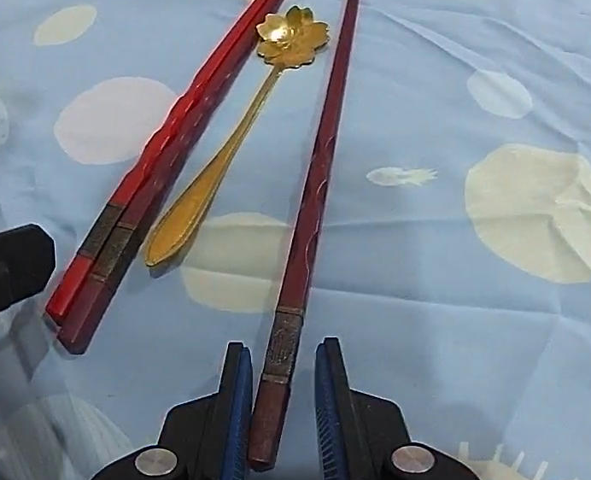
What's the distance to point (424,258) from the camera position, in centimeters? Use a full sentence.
The camera is separated from point (424,258) by 14.1 centimeters.
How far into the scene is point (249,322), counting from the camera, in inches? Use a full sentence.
From the viewpoint of this photo, point (249,322) is 5.3 inches away.
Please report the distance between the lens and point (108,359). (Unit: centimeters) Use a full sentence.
In this image, the depth of point (108,359) is roughly 13.1 centimeters.
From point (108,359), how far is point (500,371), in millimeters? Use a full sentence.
A string stretched from point (108,359) to point (500,371) would measure 100 millimeters.
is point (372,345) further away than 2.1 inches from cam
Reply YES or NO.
YES
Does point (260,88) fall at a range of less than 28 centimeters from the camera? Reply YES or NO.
YES
